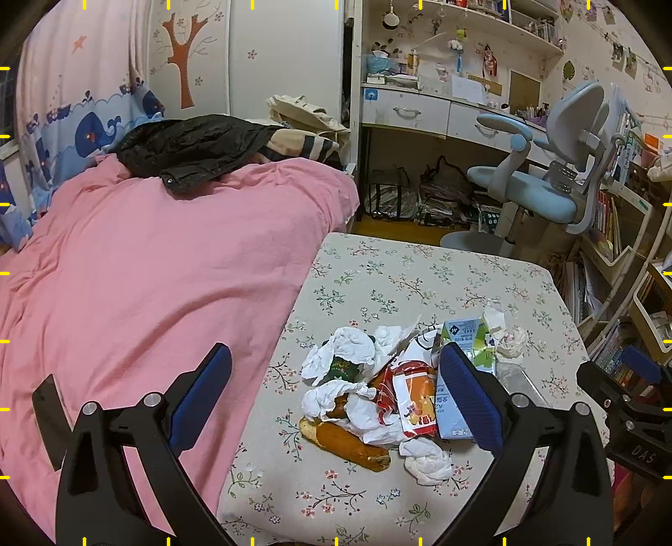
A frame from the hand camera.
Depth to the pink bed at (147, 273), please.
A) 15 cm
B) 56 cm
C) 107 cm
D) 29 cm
D
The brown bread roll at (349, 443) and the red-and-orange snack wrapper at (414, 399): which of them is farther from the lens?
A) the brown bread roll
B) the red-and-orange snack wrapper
B
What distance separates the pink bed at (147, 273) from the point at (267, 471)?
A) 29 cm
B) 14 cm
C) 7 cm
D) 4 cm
A
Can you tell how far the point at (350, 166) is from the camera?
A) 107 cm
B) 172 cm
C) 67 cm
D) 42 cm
A
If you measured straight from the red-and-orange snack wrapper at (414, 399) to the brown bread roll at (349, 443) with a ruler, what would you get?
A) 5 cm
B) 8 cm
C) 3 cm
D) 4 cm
B
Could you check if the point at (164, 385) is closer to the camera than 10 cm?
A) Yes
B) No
B
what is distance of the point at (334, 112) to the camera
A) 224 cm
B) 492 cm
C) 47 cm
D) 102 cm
D
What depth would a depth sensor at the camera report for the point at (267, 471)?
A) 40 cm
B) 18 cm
B
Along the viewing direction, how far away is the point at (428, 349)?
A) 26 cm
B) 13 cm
A
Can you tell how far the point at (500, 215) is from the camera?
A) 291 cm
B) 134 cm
B
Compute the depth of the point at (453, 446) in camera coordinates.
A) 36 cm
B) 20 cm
B
